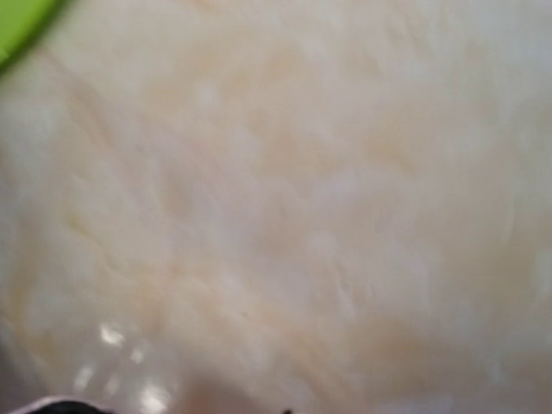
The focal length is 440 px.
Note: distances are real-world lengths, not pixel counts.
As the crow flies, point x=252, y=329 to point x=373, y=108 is 9.6 centimeters.
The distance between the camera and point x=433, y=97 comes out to 16.2 centimeters.
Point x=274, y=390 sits 14.5 centimeters from the camera.
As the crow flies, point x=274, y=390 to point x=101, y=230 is 10.4 centimeters.
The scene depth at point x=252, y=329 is 15.4 centimeters.
